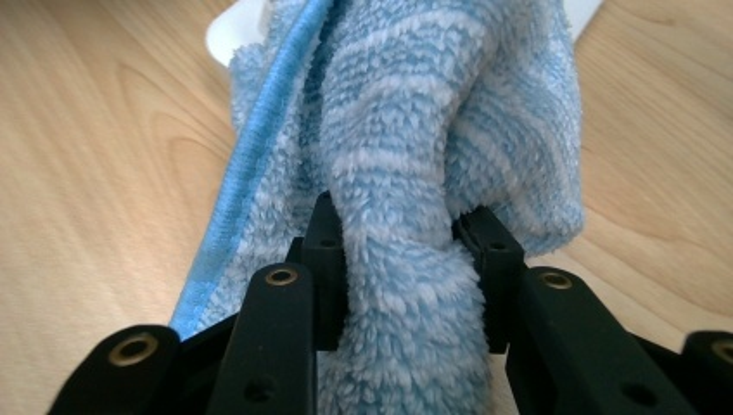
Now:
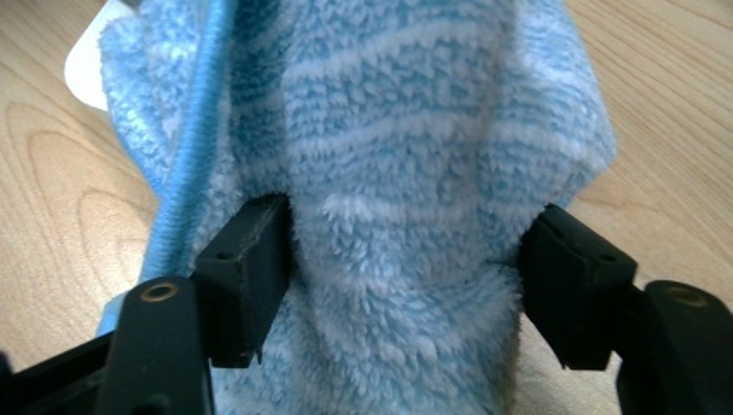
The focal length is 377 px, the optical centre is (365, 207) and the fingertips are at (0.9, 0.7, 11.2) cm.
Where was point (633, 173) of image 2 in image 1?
[679, 212]
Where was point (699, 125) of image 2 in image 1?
out of view
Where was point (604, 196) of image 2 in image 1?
[654, 229]
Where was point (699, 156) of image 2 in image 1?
out of view
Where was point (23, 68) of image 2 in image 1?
[167, 84]
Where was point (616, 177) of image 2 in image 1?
[663, 214]
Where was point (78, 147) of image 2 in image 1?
[210, 153]
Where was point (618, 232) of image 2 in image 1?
[666, 261]
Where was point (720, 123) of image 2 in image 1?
out of view
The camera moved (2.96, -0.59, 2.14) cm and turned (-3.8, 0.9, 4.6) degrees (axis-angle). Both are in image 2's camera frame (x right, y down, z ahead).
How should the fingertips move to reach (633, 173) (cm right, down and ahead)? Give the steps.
Match in image 1: (679, 212)
Lens distortion: small
Without the rotation = (679, 212) rotated by (3.8, -0.9, -4.6) degrees = (669, 162)
Shift in x = 669 − 633 = 36 px
Pixels from centre = 669 − 365 = 304 px
Depth = (focal length × move right − pixels from centre × move ahead) ÷ shift = (377 × 2.96 − 304 × 2.14) ÷ 36 = (1115.92 − 650.56) ÷ 36 = 465.36 ÷ 36 = 12.9 cm
Right of the camera = (x − centre x) × depth ÷ focal length = (633 − 365) × 12.9 ÷ 377 = 9.2 cm
Down from the camera = (y − centre y) × depth ÷ focal length = (173 − 207) × 12.9 ÷ 377 = -1.2 cm
Offset = (right, down, depth) − fingertips = (9.2, -1.2, 12.9) − (0.9, 0.7, 11.2) = (8.3, -1.9, 1.7) cm
Between the fingers? no
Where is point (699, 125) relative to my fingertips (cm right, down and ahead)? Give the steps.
Match in image 1: out of view, so can't triangulate
Estimated depth ≈ 13.4 cm
Right of the camera = (x − centre x) × depth ÷ focal length = (699 − 365) × 13.4 ÷ 377 = 11.9 cm
Down from the camera = (y − centre y) × depth ÷ focal length = (125 − 207) × 13.4 ÷ 377 = -2.9 cm
Offset = (right, down, depth) − fingertips = (11.9, -2.9, 13.4) − (0.9, 0.7, 11.2) = (11.0, -3.6, 2.2) cm
Between the fingers? no
